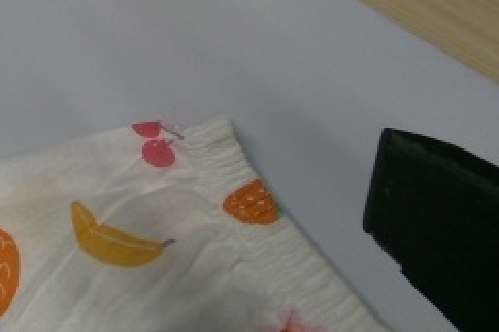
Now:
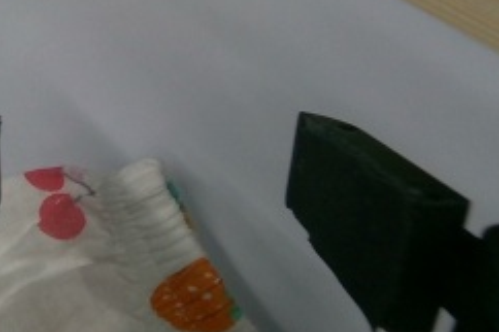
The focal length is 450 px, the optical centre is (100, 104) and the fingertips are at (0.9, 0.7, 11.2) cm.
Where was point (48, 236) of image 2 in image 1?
[149, 166]
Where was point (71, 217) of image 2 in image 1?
[165, 155]
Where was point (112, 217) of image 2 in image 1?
[195, 154]
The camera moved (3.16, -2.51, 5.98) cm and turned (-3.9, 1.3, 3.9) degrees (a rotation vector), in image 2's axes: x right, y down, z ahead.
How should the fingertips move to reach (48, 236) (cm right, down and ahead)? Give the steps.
In image 1: (149, 166)
Lens distortion: small
Corrected for the turn = (149, 166) rotated by (3.9, -1.3, -3.9) degrees = (141, 132)
Parallax in y = 132 - 236 = -104 px
Pixels from centre = 132 - 104 = 28 px
Depth = (focal length * move down - pixels from centre * move ahead) / parallax = (450 * (-2.51) - 28 * 5.98) / (-104) = (-1129.5 - 167.44) / (-104) = -1296.94 / (-104) = 12.5 cm
Right of the camera = (x - centre x) * depth / focal length = (48 - 100) * 12.5 / 450 = -1.4 cm
Down from the camera = (y - centre y) * depth / focal length = (236 - 104) * 12.5 / 450 = 3.7 cm
Offset = (right, down, depth) - fingertips = (-1.4, 3.7, 12.5) - (0.9, 0.7, 11.2) = (-2.3, 3.0, 1.3) cm
If I closed now, would that point be between the fingertips? no
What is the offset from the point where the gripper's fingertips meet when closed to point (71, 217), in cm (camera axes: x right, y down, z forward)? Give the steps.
In image 1: (165, 155)
Lens distortion: small
Corrected for the turn = (165, 155) rotated by (3.9, -1.3, -3.9) degrees = (157, 120)
Parallax in y = 120 - 217 = -97 px
Pixels from centre = 120 - 104 = 16 px
Depth = (focal length * move down - pixels from centre * move ahead) / parallax = (450 * (-2.51) - 16 * 5.98) / (-97) = (-1129.5 - 95.68) / (-97) = -1225.18 / (-97) = 12.6 cm
Right of the camera = (x - centre x) * depth / focal length = (71 - 100) * 12.6 / 450 = -0.8 cm
Down from the camera = (y - centre y) * depth / focal length = (217 - 104) * 12.6 / 450 = 3.2 cm
Offset = (right, down, depth) - fingertips = (-0.8, 3.2, 12.6) - (0.9, 0.7, 11.2) = (-1.7, 2.5, 1.4) cm
If I closed now, would that point be between the fingertips? no
